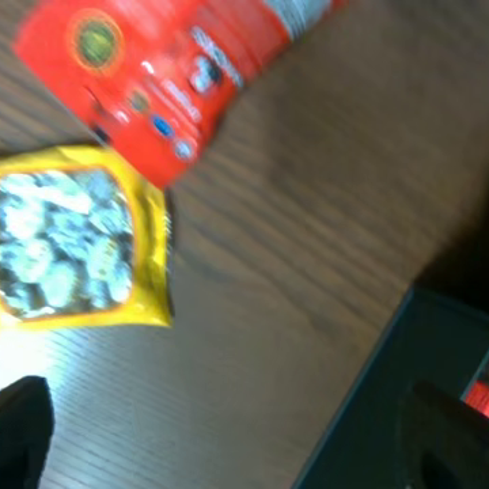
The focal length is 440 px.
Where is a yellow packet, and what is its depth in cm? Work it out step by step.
Pixel: (15, 243)
Edges: (6, 159), (9, 330)
Apparent size = sqrt((9 - 6)**2 + (330 - 159)**2) = 171 px
True size ~ 9.3 cm
Distance from the camera = focal length * true size / apparent size = 440 * 9.3 / 171 = 23.9 cm
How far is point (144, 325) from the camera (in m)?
0.272
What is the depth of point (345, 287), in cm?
27.9
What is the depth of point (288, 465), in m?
0.294
